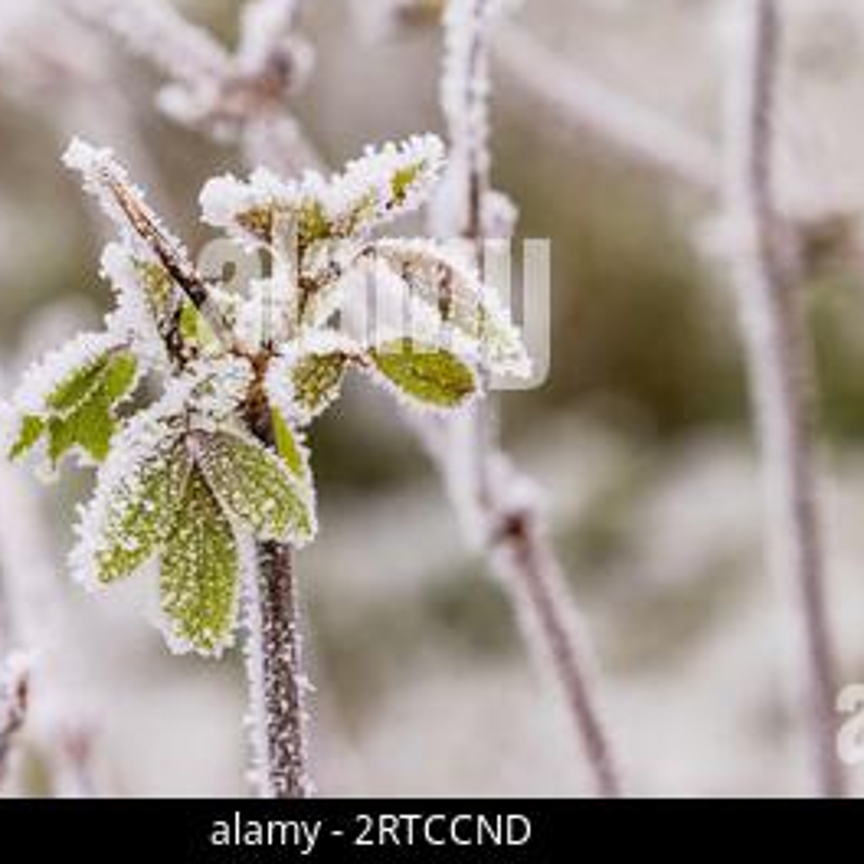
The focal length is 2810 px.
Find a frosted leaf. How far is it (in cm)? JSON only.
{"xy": [325, 198], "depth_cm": 28.5}
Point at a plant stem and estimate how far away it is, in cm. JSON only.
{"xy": [554, 636], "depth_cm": 37.6}
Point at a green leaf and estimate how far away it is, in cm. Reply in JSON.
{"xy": [198, 571], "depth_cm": 28.6}
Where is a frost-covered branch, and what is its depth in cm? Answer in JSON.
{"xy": [476, 430], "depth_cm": 37.0}
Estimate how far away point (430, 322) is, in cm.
28.8
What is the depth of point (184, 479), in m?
0.28
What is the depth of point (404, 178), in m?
0.29
